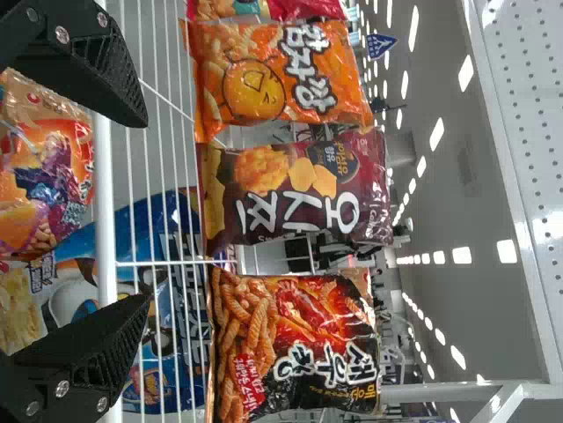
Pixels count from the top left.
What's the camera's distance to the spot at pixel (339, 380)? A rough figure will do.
36 cm
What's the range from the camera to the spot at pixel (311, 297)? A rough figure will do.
40 cm
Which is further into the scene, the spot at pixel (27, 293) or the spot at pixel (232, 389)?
The spot at pixel (27, 293)
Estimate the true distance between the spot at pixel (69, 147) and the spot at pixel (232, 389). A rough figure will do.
37 cm
